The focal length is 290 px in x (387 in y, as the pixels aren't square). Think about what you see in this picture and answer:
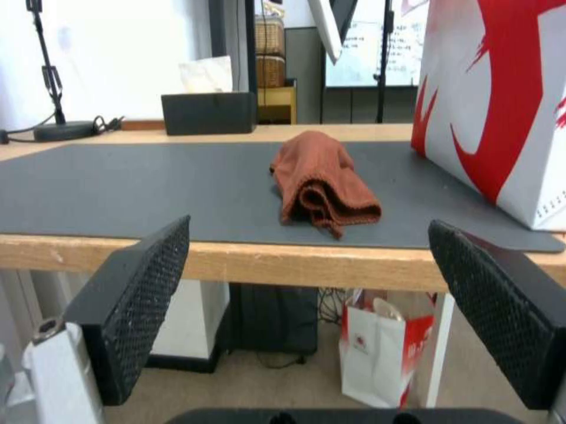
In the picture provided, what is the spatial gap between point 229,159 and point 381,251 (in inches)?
13.29

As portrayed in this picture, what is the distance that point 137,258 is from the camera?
92mm

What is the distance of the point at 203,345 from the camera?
112.6 cm

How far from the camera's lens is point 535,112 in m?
0.238

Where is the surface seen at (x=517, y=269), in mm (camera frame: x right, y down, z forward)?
(66, 12, 80)

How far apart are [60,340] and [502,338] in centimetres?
11.3

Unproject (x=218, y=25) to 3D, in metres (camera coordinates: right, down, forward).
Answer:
(-0.225, -0.493, 0.987)

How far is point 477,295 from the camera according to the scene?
8.8 centimetres

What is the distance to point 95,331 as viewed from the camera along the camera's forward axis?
0.229 ft

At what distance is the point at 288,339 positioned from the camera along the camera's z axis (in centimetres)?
116.5

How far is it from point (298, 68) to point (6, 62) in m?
2.105

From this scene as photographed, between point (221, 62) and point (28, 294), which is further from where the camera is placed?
point (28, 294)

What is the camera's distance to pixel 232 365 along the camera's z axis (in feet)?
3.881

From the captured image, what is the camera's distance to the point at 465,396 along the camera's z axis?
3.393 feet

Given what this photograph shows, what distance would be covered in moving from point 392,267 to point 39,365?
211 millimetres

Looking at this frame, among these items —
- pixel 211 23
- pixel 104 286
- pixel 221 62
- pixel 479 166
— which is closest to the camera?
pixel 104 286

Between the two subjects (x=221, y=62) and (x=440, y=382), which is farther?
(x=440, y=382)

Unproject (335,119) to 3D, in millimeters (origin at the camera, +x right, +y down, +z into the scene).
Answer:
(494, -680, 2728)

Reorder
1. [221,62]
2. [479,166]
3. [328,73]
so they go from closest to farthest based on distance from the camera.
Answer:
[479,166]
[221,62]
[328,73]

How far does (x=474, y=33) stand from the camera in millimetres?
301

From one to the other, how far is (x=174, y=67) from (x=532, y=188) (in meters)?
0.922

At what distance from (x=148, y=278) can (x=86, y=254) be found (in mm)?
217

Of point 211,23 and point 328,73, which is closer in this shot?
point 211,23
